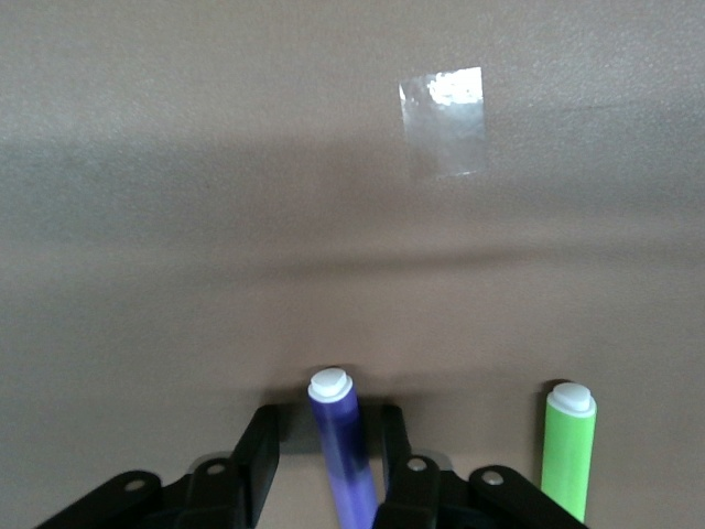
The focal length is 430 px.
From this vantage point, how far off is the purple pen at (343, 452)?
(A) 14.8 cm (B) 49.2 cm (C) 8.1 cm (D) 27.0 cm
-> A
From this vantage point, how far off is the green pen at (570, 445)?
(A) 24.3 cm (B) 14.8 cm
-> B
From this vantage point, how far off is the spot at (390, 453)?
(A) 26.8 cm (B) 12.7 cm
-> B
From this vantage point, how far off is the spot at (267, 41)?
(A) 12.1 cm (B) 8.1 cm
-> A
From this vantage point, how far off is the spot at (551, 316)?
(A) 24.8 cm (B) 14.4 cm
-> B
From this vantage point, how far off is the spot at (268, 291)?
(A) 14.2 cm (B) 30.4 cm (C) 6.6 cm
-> A
